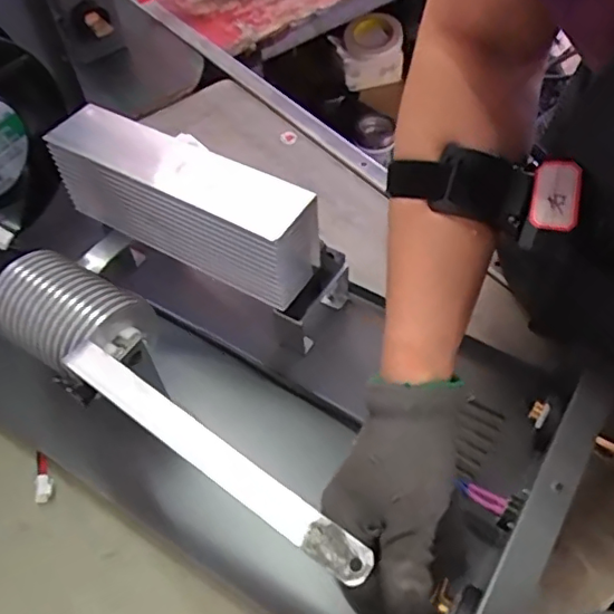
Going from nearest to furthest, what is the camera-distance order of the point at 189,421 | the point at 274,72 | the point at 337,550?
the point at 337,550 → the point at 189,421 → the point at 274,72

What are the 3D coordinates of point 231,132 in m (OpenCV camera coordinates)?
(-0.084, -0.195, 0.698)

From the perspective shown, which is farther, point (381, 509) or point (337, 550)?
point (381, 509)

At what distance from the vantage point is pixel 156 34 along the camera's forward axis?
84.7 centimetres

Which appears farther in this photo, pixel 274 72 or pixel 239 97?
pixel 274 72

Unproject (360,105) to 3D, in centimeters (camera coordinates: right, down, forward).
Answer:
(11.0, -41.7, 128.9)

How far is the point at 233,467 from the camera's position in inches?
11.92

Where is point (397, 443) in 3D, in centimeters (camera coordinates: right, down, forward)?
(4.9, 7.3, 33.3)

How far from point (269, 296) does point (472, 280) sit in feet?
0.418

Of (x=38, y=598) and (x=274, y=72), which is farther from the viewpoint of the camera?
(x=274, y=72)

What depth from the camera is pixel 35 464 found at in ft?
1.420

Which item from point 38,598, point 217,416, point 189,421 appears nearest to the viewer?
point 189,421

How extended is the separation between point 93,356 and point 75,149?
160mm

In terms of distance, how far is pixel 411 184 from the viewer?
0.352 meters

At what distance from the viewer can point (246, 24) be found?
2.781 ft

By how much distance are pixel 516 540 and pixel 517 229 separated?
16.6 centimetres

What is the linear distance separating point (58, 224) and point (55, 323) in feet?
0.663

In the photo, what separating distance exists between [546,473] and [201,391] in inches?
10.39

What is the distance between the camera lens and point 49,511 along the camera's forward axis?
1.359 feet

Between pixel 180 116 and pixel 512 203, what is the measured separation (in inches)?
18.13

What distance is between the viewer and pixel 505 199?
346 millimetres

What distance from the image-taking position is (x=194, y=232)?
40.0 centimetres

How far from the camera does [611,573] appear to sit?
1.239ft
